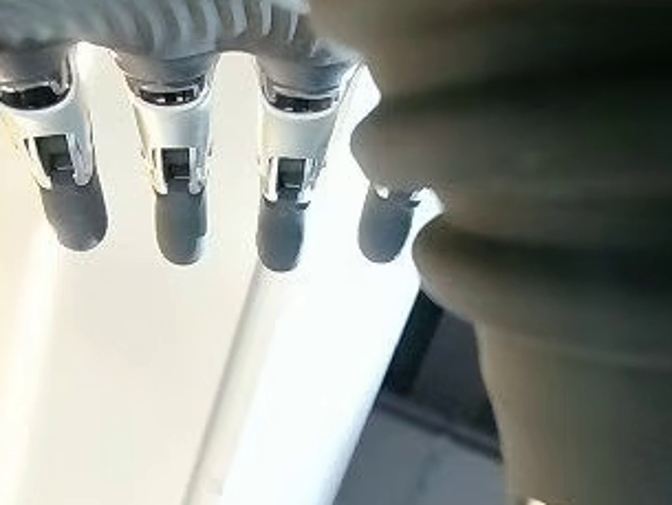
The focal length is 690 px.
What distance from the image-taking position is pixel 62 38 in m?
0.120

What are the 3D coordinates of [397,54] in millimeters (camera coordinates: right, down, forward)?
(5, -18, 71)

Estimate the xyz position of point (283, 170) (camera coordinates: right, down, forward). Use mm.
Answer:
(-14, -21, 190)

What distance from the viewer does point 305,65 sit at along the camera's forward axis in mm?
145

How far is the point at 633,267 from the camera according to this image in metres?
0.058

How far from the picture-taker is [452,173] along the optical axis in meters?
0.072

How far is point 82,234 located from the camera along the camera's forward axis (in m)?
0.181

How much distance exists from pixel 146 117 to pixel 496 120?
0.125 meters

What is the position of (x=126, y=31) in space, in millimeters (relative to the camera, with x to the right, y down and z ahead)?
(-35, -36, 119)

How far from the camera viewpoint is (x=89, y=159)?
0.548 ft

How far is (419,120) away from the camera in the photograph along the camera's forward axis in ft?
0.237

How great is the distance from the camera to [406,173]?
0.077 meters

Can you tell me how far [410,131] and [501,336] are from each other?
0.074ft

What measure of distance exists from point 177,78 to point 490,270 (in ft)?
0.338

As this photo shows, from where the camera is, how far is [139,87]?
16.0 centimetres
